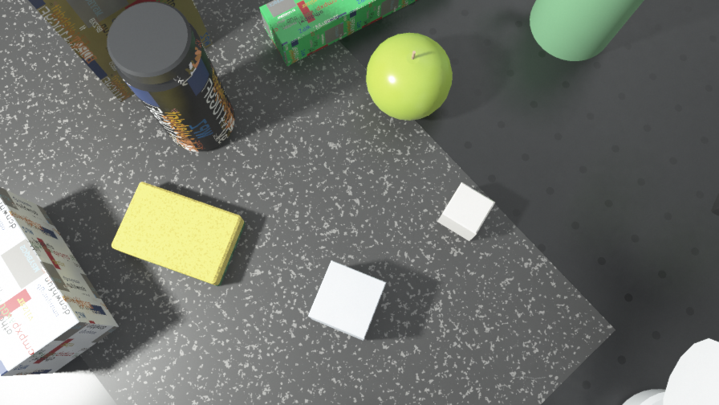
Estimate how far from the lens point (223, 99) is. No need to be exact. Say it as you would aloud. Fifty-one centimetres.
Measure how far the sponge @ (179, 234) and the jar @ (171, 74) are from each other. No need to be exact. Say it as you would aloud. Fifteen centimetres.
Find the distance between the cube @ (347, 300) and the camera. No need to be exact. Say it as you would aloud. Forty-seven centimetres.
Check if the sponge @ (179, 234) is closer to camera than the jar @ (171, 74). True or false? False.
